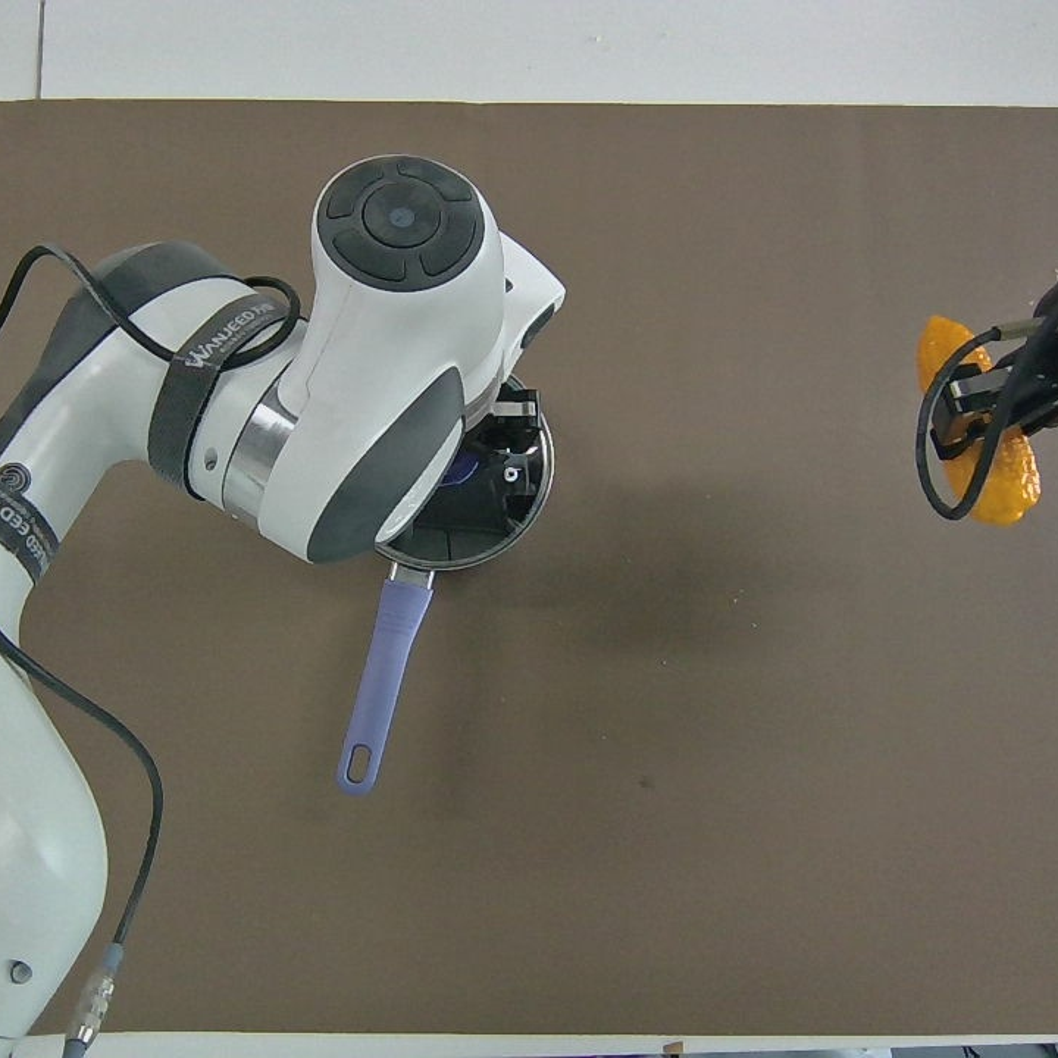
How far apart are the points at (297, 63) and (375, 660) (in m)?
0.549
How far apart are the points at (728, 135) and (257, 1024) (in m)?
0.852
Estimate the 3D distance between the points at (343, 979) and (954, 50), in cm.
96.9
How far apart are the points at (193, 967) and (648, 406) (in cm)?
60.1
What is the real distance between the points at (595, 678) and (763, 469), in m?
0.228
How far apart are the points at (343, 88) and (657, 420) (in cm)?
40.8
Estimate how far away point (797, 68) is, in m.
0.909
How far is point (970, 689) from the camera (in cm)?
84.2
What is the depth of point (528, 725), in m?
0.842
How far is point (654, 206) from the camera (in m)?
0.883
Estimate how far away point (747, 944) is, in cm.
81.6
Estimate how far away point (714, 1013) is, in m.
0.815
